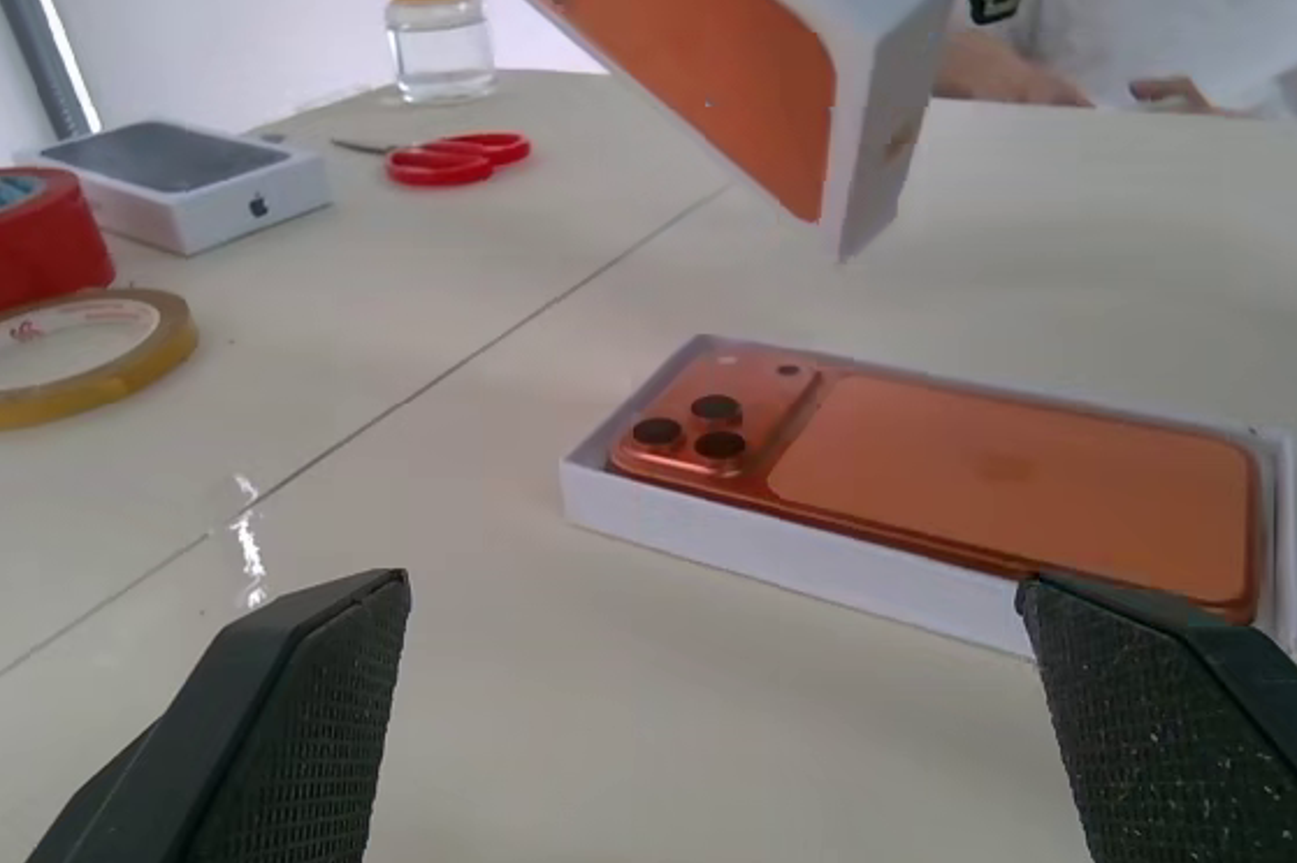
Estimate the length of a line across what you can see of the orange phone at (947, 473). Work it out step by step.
True span: about 15.4 cm
Endpoints: (642, 415), (1259, 534)
Apparent span = sqrt((1259 - 642)^2 + (534 - 415)^2) = 628 px
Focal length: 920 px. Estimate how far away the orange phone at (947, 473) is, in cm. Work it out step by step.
Depth = focal length * true span / apparent span = 920 * 15.4 / 628 = 22.6 cm
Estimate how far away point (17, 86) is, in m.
0.819
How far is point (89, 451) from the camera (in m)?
0.313
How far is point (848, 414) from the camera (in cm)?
25.8
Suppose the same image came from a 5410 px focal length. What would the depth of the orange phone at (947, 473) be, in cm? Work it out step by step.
Depth = focal length * true span / apparent span = 5410 * 15.4 / 628 = 132.7 cm
